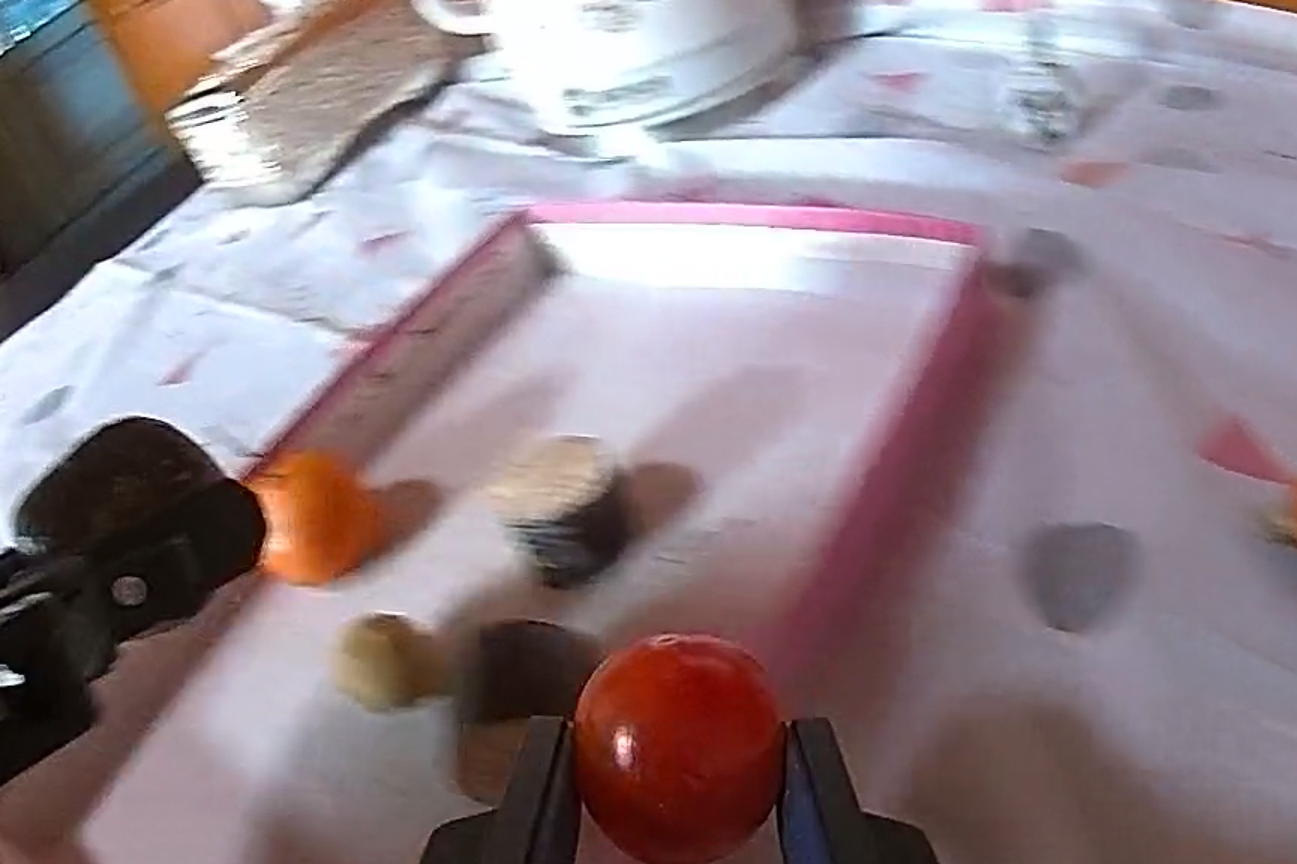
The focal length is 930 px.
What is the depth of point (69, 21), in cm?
311.8
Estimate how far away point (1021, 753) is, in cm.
17.2
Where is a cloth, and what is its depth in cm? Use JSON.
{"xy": [1057, 719], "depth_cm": 17.5}
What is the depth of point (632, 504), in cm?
25.1
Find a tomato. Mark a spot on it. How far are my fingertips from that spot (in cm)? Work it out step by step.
Where the fingertips would meet: pixel (682, 751), depth: about 12.9 cm
Tomato: pixel (675, 732), depth: about 11.0 cm
Forward = object depth - fingertip depth = 11.0 - 12.9 = -1.9 cm
Right of the fingertips: about -0.1 cm
Down from the fingertips: about -0.8 cm
Straight-line distance = sqrt(forward^2 + right^2 + down^2) = sqrt((-1.9)^2 + (-0.1)^2 + (-0.8)^2) = 2.1 cm
